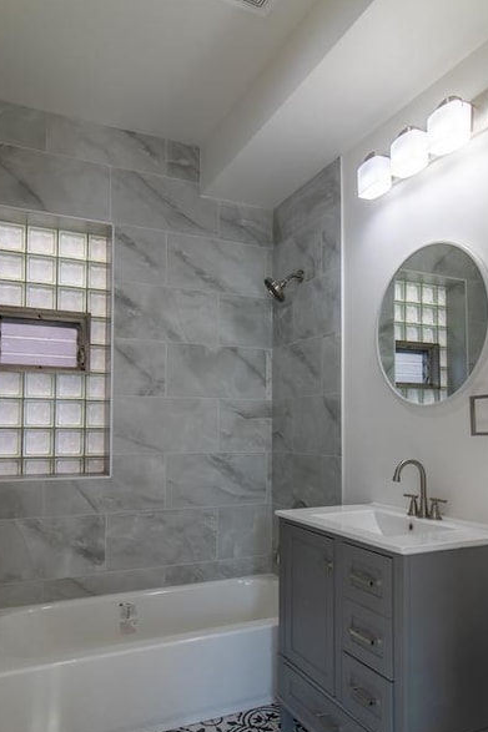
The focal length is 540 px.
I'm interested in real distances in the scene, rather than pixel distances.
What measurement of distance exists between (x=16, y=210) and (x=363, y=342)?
5.92 ft

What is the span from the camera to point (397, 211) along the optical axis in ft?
7.53

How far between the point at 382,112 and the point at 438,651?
6.78 feet

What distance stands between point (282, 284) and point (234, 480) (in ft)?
3.74

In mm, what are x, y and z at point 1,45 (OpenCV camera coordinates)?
(-993, -1304, 2420)

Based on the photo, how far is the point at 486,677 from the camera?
1491 mm

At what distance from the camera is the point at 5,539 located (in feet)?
8.34

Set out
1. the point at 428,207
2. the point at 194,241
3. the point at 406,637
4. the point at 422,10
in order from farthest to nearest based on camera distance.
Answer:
the point at 194,241
the point at 428,207
the point at 422,10
the point at 406,637

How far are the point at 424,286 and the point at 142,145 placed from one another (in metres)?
1.78

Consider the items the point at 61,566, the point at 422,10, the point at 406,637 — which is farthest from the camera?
the point at 61,566

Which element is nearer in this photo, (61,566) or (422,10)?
(422,10)

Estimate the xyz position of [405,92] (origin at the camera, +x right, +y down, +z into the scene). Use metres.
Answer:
(0.63, -1.05, 2.21)

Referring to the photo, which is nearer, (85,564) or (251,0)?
(251,0)

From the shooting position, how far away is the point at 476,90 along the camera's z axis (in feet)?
6.36

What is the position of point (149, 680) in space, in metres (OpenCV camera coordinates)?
(-0.37, 1.23, 2.01)

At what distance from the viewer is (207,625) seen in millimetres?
2751

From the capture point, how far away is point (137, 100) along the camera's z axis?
9.07 ft

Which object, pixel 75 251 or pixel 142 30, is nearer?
pixel 142 30

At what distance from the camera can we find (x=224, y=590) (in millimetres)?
2796

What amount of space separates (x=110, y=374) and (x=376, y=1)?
1.95m

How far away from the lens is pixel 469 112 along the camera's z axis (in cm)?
191

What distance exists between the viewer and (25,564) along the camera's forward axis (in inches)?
101

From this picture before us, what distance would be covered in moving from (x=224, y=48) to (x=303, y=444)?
6.00 ft
